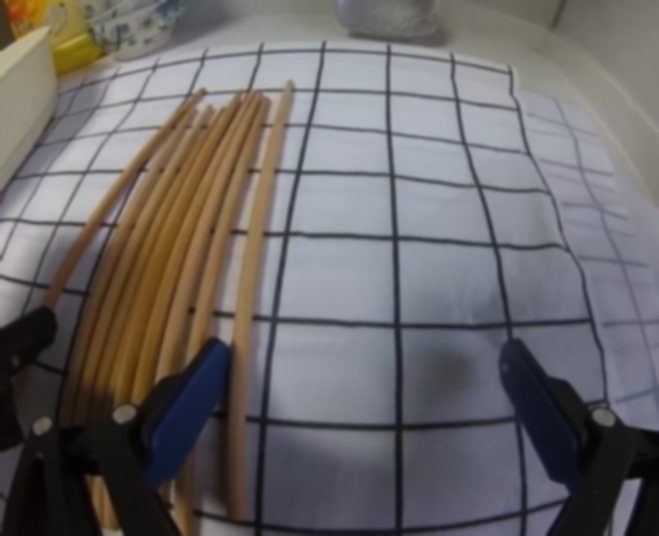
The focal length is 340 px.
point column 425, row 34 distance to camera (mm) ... 247
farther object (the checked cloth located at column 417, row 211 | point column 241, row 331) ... checked cloth located at column 417, row 211
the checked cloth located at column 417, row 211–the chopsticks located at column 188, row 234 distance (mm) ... 106
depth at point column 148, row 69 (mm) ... 214
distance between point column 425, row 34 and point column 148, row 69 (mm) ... 247
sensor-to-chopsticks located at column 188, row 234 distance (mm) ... 142
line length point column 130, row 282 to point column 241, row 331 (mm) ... 57
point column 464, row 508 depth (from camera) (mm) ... 89
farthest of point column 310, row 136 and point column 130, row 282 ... point column 310, row 136
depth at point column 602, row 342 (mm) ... 114
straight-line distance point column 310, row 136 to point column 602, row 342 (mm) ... 186
